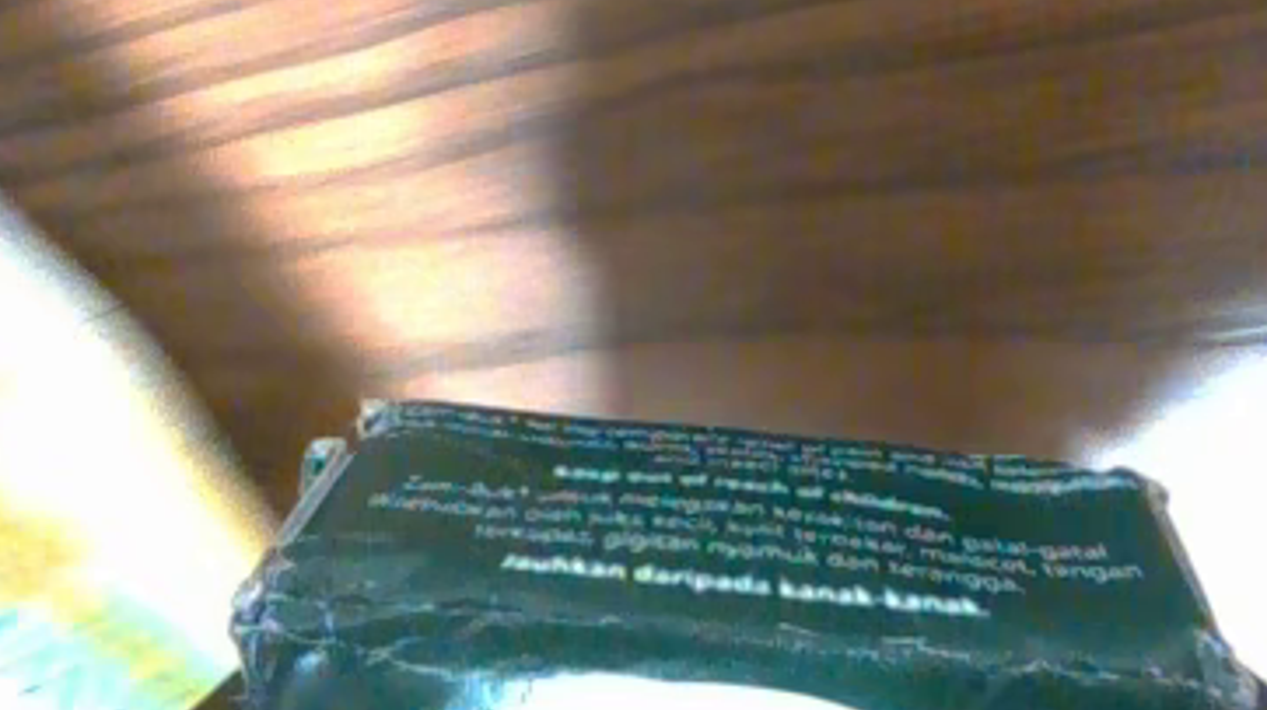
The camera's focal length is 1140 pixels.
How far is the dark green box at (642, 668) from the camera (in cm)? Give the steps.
Physical size ≈ 5.8 cm
Opposite edges: (246, 668), (1240, 668)
Size in the image = 1240 - 246 = 994 px
Depth = focal length · physical size / size in the image = 1140 · 5.8 / 994 = 6.7 cm
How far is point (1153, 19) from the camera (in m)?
0.086
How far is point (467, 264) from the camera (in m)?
0.122
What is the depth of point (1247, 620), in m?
0.108
